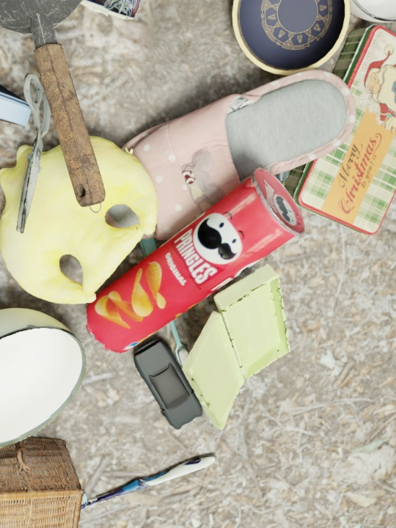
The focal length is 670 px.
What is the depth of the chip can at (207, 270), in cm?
65.3
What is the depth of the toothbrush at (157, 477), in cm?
78.6
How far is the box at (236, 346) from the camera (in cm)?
70.4
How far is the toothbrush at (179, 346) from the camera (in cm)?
73.6
